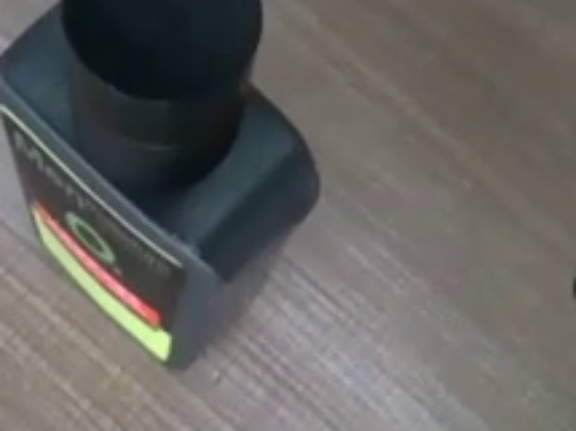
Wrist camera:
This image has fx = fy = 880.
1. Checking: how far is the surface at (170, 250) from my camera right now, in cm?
Around 18.0 cm.
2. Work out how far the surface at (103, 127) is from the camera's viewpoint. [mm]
158 mm from the camera.
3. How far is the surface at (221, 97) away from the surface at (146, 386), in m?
About 0.125 m, straight-line.
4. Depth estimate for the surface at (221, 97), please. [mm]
152 mm from the camera.
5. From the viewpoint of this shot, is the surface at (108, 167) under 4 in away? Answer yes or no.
No.
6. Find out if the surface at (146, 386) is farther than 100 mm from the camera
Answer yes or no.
Yes.
